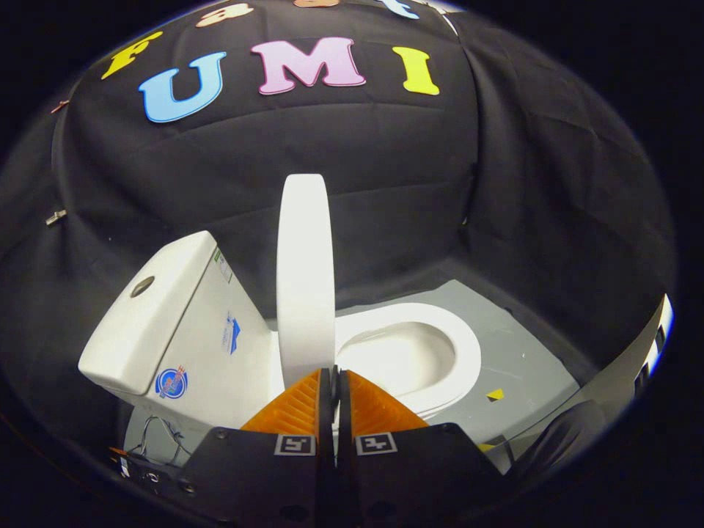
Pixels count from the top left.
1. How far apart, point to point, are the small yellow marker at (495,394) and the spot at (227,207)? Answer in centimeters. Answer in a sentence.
The straight-line distance between the small yellow marker at (495,394) and the spot at (227,207) is 131.0 cm.
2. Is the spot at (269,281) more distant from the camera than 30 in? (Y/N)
Y
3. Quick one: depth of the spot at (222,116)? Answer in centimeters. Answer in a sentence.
In camera coordinates, the spot at (222,116) has a depth of 52.1 cm.
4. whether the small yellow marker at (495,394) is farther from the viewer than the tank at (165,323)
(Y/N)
Y
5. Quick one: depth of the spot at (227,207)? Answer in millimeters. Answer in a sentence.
In camera coordinates, the spot at (227,207) has a depth of 732 mm.
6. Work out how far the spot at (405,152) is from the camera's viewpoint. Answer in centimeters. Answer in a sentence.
In this image, the depth of the spot at (405,152) is roughly 80.6 cm.
